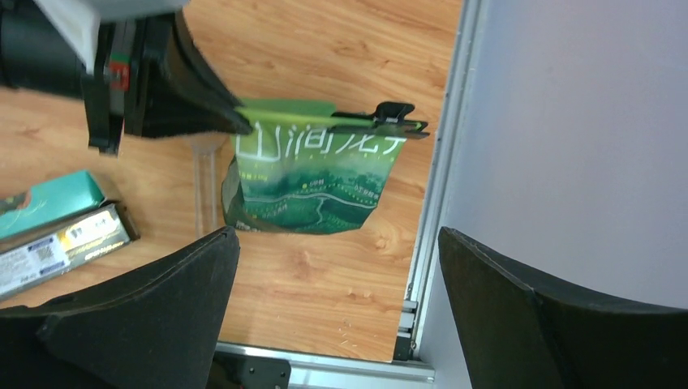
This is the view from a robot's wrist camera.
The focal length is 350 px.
- Give the distance from the end effector fingertips to the green bag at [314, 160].
A. 3.4 in B. 2.3 in C. 4.8 in D. 7.0 in
- D. 7.0 in
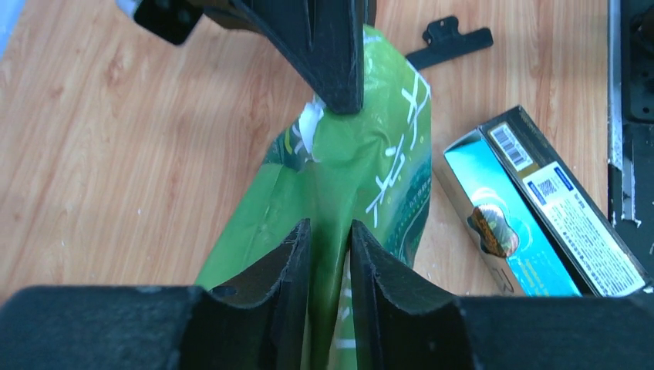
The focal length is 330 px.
- Give the distance from the end effector fingertips to the green bag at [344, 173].
- 1.0 in
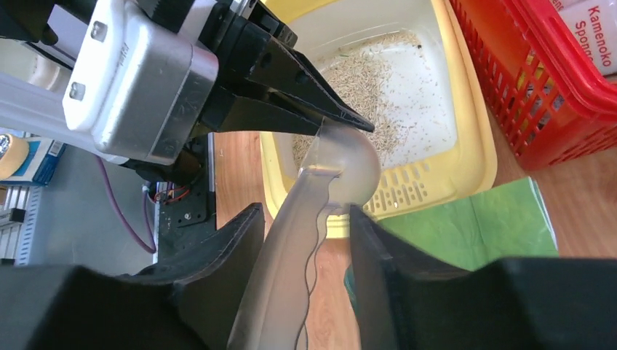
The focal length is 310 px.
- Give the distance from the end effector fingertips to the translucent scoop.
A. 0.7 in B. 1.4 in
- B. 1.4 in
